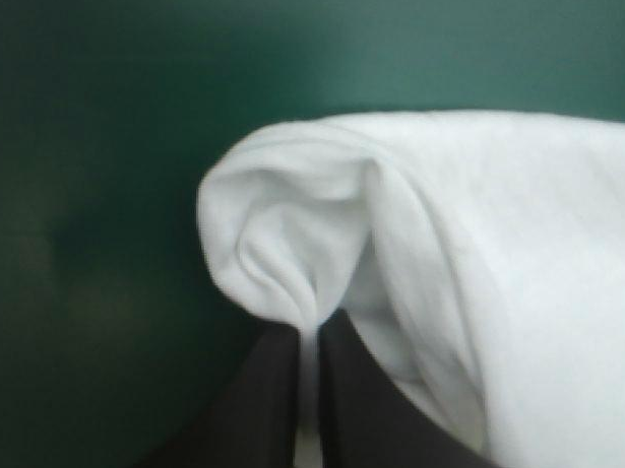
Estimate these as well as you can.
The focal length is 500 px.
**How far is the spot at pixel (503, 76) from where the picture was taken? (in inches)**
I'd say 4.1 inches.

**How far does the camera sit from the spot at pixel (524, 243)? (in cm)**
12.0 centimeters from the camera.

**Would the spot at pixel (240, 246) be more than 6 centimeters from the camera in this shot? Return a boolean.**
True

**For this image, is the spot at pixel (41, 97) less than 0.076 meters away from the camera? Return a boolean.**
False

